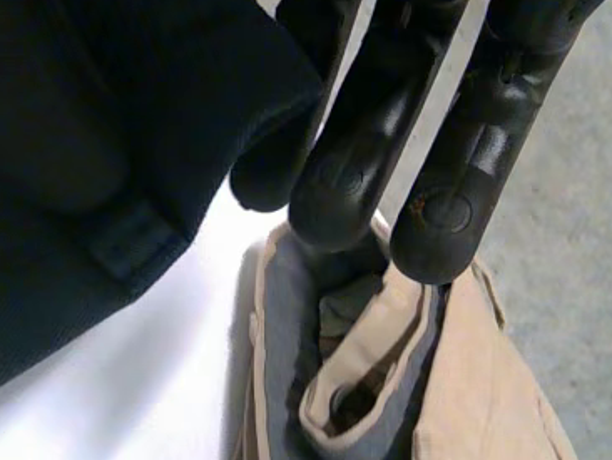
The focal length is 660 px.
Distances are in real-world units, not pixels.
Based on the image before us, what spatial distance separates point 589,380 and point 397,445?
0.492 metres

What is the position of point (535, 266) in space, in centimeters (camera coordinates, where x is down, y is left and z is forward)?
(3.4, -20.5, 61.7)

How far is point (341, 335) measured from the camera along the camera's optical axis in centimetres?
31.5

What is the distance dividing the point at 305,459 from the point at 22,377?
0.101 metres

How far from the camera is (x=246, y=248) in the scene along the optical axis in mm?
325

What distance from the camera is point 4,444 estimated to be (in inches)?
6.22

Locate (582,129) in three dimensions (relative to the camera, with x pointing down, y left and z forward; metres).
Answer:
(-0.082, -0.226, 0.574)

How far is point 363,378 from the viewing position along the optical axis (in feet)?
0.787

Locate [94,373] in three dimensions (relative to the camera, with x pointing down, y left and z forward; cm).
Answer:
(4.4, 6.5, 19.5)

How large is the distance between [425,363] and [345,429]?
3.7 cm

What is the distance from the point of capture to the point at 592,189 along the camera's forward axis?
587mm

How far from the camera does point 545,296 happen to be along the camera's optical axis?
2.045 feet

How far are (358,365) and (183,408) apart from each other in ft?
0.213

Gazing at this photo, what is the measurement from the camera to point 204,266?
28.3 centimetres

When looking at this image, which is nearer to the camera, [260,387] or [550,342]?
[260,387]

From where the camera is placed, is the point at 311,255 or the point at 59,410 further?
the point at 311,255

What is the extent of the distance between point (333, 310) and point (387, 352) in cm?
8.3

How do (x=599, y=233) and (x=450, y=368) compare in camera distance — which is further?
(x=599, y=233)

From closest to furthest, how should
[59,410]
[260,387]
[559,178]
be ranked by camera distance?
[59,410] < [260,387] < [559,178]

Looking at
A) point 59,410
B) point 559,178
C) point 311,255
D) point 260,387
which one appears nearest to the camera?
point 59,410

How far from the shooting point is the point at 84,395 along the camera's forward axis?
0.188m

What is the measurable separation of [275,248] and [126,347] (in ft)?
0.328

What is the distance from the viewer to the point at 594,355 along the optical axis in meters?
0.631
